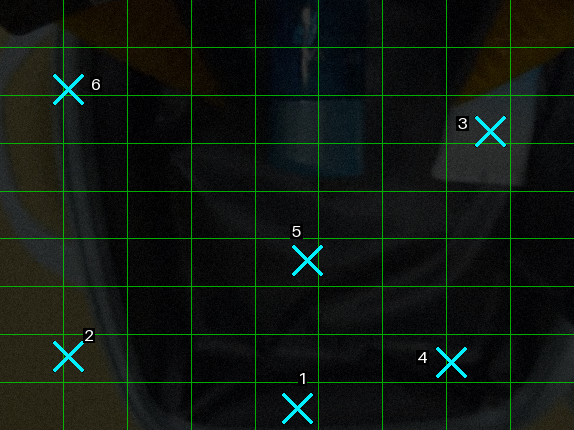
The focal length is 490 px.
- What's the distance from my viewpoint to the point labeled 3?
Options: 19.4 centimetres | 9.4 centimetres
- 19.4 centimetres
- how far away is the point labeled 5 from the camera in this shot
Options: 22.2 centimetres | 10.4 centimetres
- 22.2 centimetres
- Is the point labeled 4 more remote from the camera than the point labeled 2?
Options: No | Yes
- No
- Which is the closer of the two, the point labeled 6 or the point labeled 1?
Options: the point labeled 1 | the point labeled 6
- the point labeled 6
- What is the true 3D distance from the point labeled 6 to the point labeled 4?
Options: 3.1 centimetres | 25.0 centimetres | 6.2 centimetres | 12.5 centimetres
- 25.0 centimetres
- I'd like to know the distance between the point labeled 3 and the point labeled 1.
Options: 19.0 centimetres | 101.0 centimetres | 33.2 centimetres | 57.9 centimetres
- 19.0 centimetres
